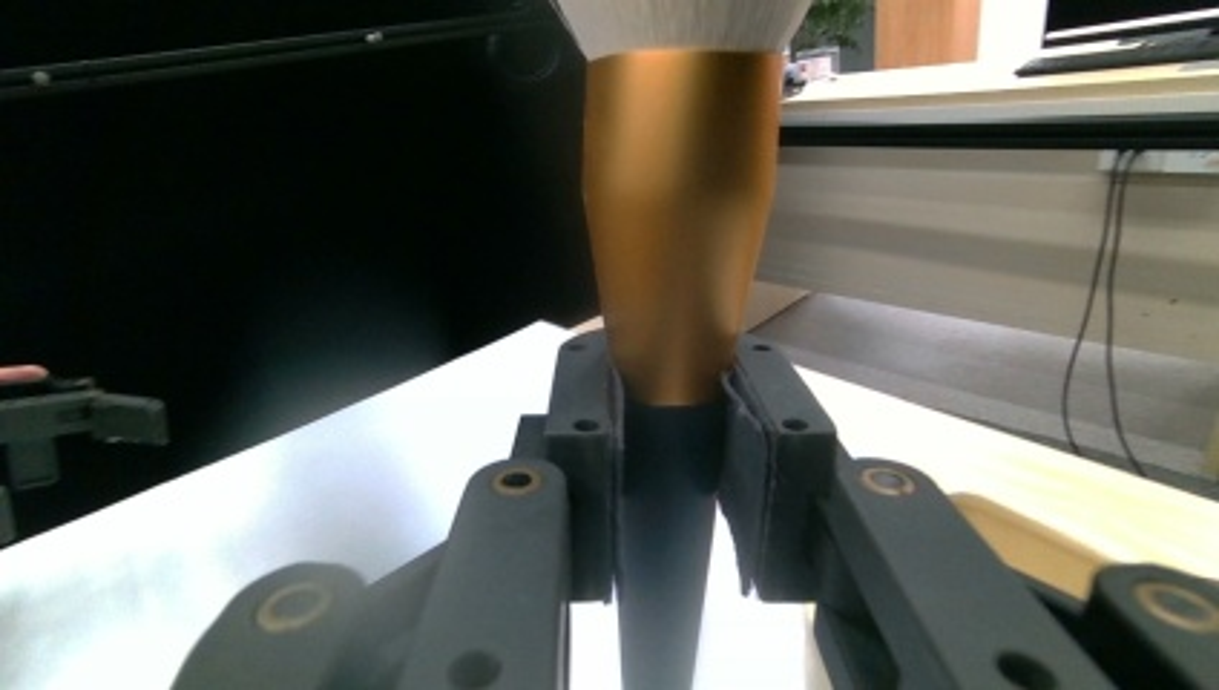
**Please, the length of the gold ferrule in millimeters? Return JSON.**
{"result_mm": 45}

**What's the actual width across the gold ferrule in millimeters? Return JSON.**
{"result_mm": 23}

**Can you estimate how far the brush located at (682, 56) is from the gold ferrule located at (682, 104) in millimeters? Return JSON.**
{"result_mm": 5}

